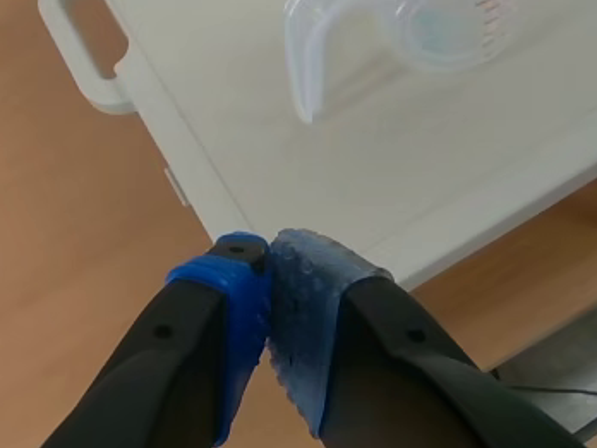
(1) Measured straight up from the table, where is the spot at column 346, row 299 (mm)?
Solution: 229 mm
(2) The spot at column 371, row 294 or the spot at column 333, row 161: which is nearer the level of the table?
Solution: The spot at column 333, row 161
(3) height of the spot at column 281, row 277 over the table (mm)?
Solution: 215 mm
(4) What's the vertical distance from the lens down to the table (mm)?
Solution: 326 mm
